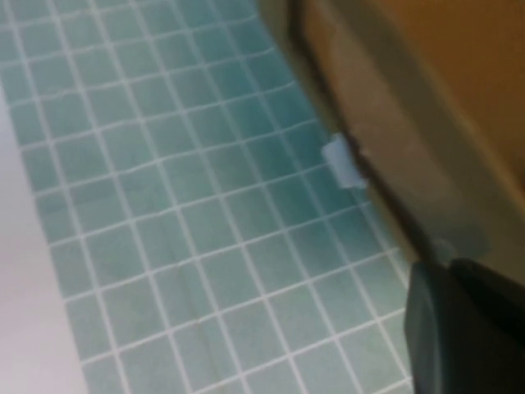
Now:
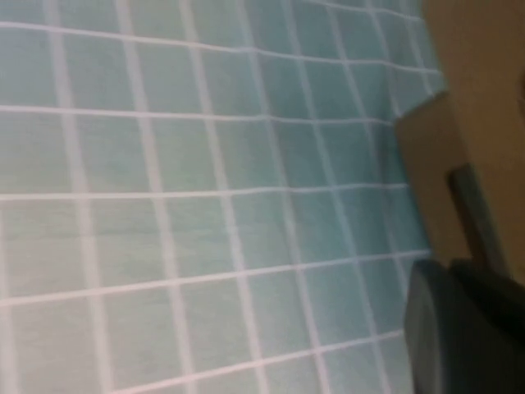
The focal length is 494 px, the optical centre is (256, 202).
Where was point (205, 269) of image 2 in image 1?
[281, 172]
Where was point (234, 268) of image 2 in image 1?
[299, 168]
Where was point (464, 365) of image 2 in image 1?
on the gripper
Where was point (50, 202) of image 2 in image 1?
[185, 154]
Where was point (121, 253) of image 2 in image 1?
[230, 172]
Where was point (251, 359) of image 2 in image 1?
[323, 215]
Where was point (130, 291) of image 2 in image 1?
[241, 191]
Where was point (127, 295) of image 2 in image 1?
[239, 193]
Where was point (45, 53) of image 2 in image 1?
[160, 79]
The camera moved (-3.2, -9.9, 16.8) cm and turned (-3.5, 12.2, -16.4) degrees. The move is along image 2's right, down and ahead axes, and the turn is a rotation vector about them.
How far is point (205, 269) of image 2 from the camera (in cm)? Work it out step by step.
Match in image 1: (281, 172)
Lens distortion: small
Without the rotation = (281, 172) rotated by (3.5, -12.2, 16.4) degrees = (188, 135)
Parallax in y = 135 - 269 = -134 px
Pixels from centre = 135 - 202 = -67 px
Depth = (focal length * move down - pixels from centre * move ahead) / parallax = (494 * (-9.9) - (-67) * 16.8) / (-134) = (-4890.6 - (-1125.6)) / (-134) = -3765 / (-134) = 28.1 cm
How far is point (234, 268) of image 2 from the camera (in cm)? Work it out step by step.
Match in image 1: (299, 168)
Lens distortion: small
Without the rotation = (299, 168) rotated by (3.5, -12.2, 16.4) degrees = (207, 136)
Parallax in y = 136 - 268 = -132 px
Pixels from centre = 136 - 202 = -66 px
Depth = (focal length * move down - pixels from centre * move ahead) / parallax = (494 * (-9.9) - (-66) * 16.8) / (-132) = (-4890.6 - (-1108.8)) / (-132) = -3781.8 / (-132) = 28.7 cm
